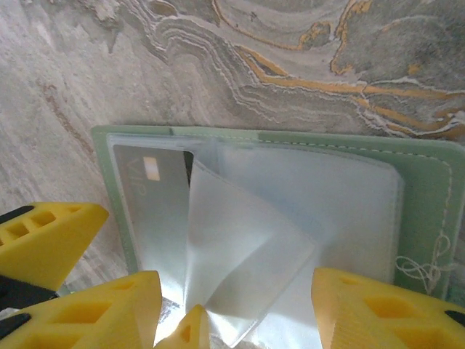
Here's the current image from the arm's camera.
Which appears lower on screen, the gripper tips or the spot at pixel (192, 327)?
the spot at pixel (192, 327)

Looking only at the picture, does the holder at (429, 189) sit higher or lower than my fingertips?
higher

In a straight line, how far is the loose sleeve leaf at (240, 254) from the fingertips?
0.022 m

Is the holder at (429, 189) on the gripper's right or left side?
right

